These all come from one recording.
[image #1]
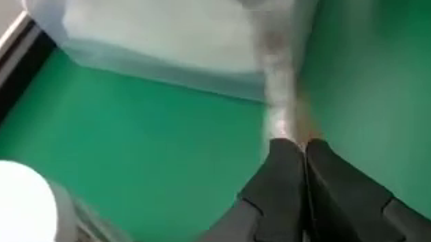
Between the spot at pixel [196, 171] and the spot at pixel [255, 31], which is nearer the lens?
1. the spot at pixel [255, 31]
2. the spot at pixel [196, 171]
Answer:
1
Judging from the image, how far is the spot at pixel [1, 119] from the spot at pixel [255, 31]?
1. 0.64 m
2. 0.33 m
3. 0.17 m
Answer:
3
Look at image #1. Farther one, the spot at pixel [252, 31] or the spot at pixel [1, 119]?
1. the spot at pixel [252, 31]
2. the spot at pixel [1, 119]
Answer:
2
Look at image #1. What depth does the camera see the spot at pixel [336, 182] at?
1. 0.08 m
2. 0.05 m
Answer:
1
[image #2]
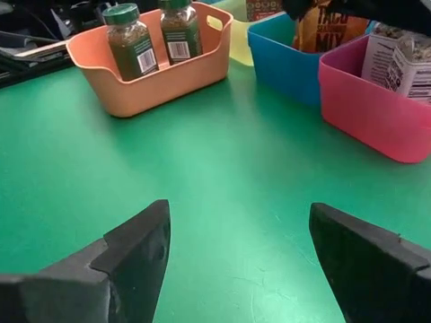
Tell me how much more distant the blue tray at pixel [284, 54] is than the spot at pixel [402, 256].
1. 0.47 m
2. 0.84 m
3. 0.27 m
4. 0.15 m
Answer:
3
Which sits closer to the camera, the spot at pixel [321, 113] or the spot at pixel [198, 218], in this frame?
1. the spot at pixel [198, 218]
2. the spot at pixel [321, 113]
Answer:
1
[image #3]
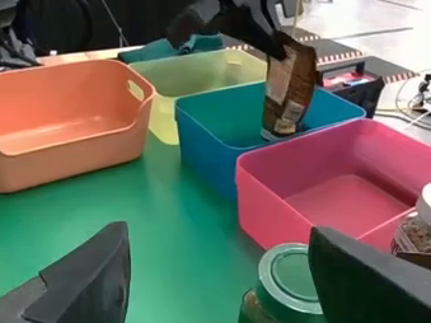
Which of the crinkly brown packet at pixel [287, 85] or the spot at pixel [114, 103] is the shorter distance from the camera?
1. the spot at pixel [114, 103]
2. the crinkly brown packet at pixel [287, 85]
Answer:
2
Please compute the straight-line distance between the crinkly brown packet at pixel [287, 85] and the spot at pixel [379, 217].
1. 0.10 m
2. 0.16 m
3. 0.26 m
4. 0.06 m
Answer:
2
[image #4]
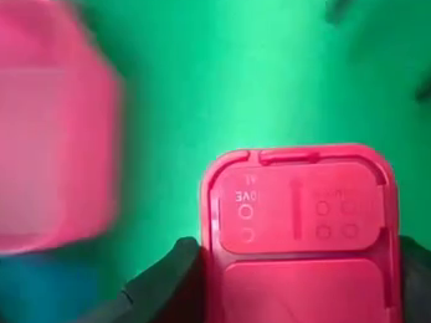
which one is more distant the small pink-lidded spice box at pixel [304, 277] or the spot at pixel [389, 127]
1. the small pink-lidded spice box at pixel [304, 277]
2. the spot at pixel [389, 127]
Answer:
2
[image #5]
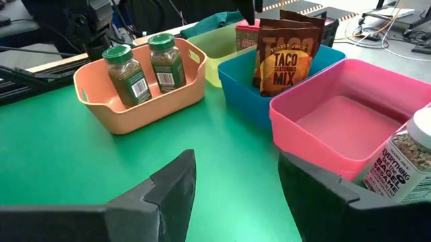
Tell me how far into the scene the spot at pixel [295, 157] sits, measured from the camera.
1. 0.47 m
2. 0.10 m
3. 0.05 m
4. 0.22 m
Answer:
2
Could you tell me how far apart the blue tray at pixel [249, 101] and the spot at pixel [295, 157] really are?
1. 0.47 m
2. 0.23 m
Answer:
2
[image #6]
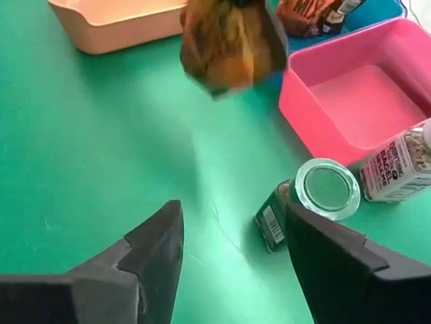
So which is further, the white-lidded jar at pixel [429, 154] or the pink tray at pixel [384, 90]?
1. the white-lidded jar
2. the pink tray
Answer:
2
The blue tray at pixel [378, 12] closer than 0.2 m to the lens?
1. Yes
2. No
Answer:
2
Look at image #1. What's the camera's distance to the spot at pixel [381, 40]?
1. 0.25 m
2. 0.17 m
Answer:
1
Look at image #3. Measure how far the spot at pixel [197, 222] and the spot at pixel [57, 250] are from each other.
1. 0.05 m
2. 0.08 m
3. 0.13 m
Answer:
3
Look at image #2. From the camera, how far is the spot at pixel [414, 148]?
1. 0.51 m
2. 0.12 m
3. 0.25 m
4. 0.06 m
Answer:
3
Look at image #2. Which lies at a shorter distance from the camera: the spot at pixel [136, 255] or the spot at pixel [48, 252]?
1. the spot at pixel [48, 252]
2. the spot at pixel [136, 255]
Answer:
2
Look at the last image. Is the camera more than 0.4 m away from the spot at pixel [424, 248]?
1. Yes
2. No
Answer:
2
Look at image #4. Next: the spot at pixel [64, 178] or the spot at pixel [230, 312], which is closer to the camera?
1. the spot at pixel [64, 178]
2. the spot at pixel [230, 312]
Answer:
2
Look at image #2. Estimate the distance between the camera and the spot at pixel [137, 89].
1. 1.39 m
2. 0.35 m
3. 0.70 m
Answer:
2
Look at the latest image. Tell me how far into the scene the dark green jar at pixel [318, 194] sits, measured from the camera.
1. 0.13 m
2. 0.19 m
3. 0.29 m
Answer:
2
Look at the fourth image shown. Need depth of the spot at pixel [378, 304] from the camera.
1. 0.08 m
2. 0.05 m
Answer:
1
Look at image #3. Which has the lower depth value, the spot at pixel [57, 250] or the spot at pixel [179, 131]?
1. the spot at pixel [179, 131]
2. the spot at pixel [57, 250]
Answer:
2
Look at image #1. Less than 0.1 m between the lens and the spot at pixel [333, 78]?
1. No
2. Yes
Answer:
1
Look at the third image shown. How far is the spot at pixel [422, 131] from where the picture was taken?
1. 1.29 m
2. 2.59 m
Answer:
2
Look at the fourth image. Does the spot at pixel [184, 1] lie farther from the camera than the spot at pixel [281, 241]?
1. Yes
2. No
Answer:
1
